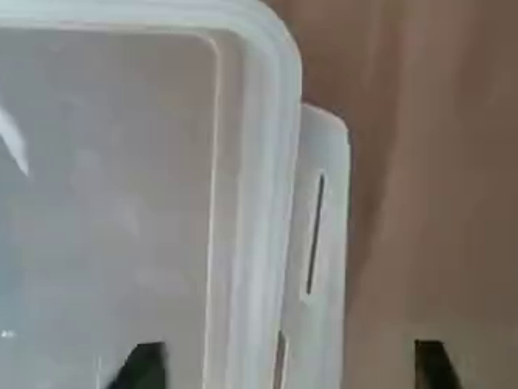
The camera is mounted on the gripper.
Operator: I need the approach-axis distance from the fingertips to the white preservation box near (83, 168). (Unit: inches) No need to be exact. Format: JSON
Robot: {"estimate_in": 3}
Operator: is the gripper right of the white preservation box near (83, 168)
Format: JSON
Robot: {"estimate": true}
